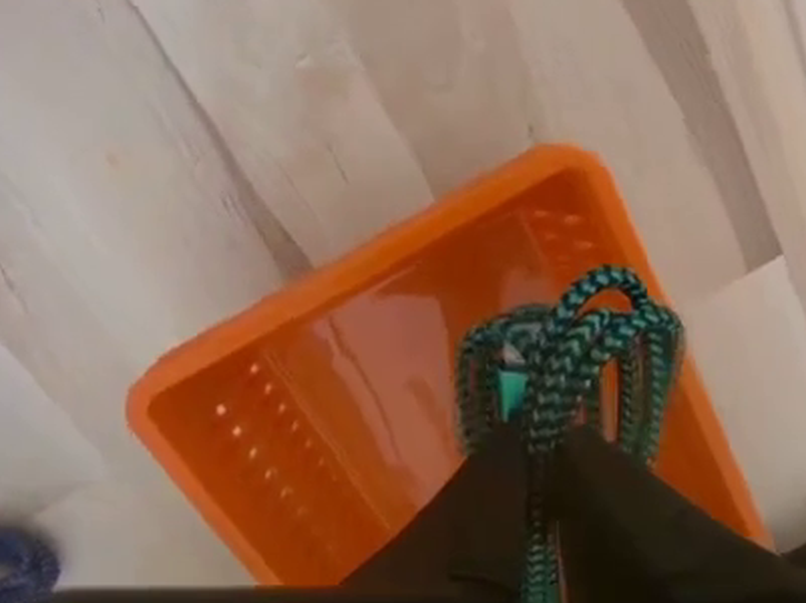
1. What's the horizontal offset of the orange bin located at (306, 447) from the tool tip in this view (cm)? Leave out the unit. Positive means right.
-6.3
2. Distance the end effector must still advance to draw even with the orange bin located at (306, 447) (cm)? Leave out the unit.
7.7
